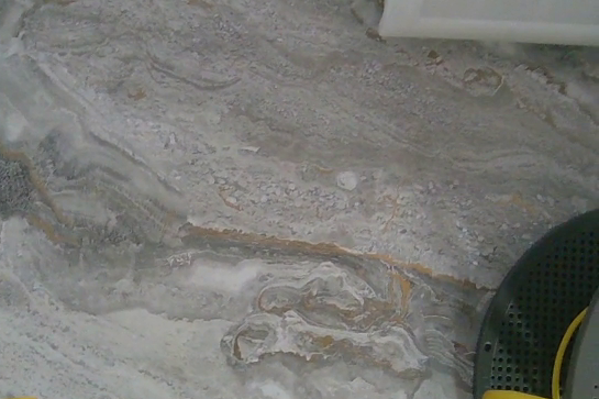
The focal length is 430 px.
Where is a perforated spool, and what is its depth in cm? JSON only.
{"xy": [548, 287], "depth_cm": 22.2}
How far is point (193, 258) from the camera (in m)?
0.223
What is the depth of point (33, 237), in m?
0.222
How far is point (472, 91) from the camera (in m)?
0.233
